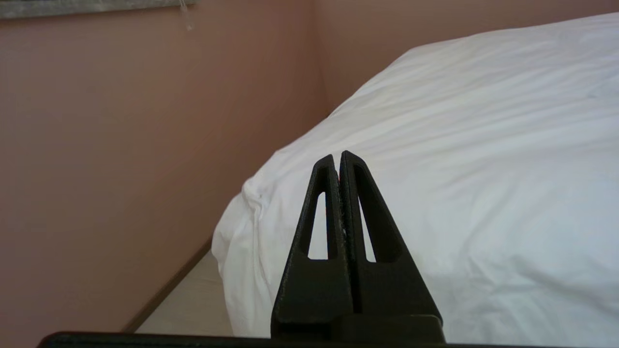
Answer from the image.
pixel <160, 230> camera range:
124.4 centimeters.
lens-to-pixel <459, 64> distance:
109.0 centimeters.
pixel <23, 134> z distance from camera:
84.7 centimeters.
